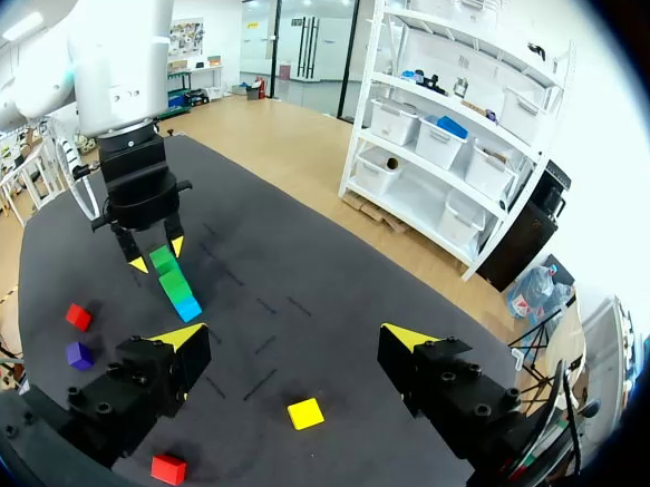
more distant of the point at (161,118) / the point at (135,278) = The point at (161,118).
more distant of the point at (221,119) / the point at (207,257) = The point at (221,119).
more distant of the point at (339,98) / the point at (252,309) = The point at (339,98).
line length the point at (252,309) to the point at (207,257) = 122 millimeters.
the point at (183,161) z distance from camera = 549 millimeters.
